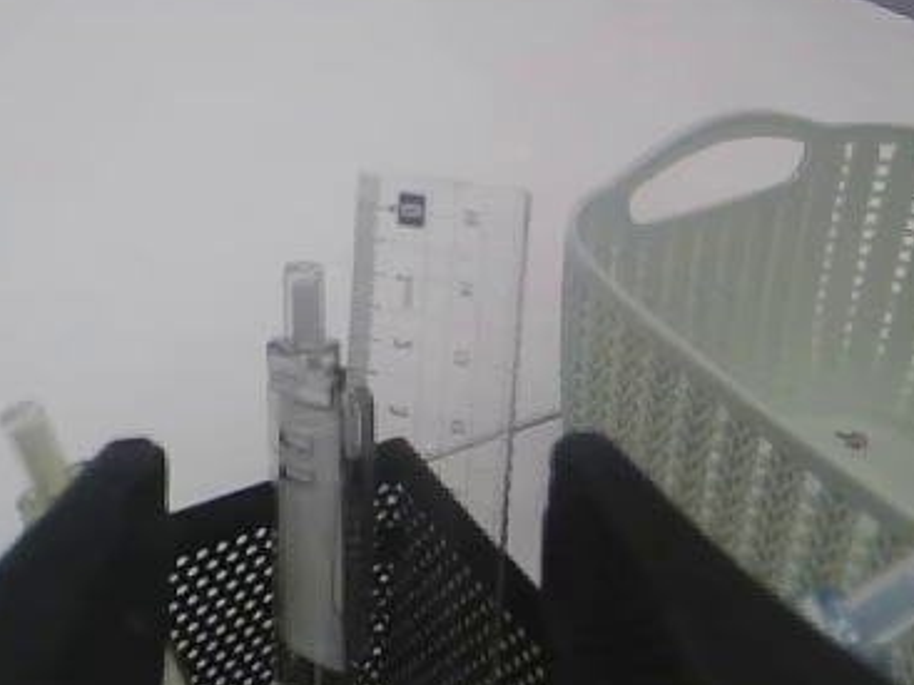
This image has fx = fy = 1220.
Follow the gripper's pointing line: does it get within 2 centimeters of the translucent pen at (x=302, y=514)? (Y/N)

N.

